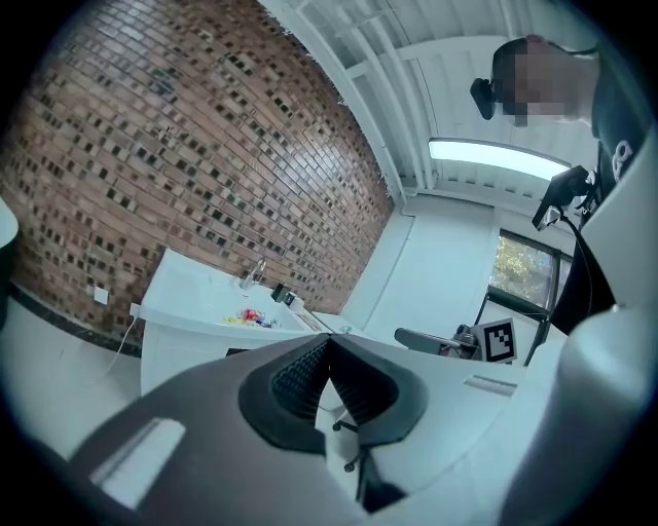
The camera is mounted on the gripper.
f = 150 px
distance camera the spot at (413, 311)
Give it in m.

1.50 m

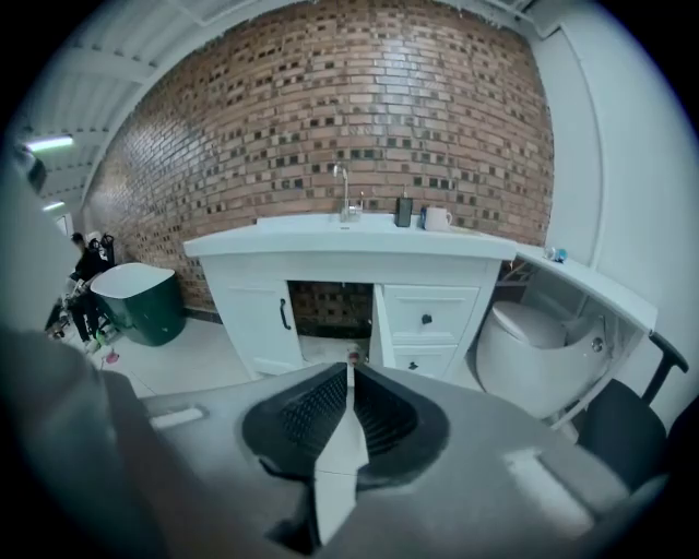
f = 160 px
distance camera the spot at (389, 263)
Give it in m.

0.40 m

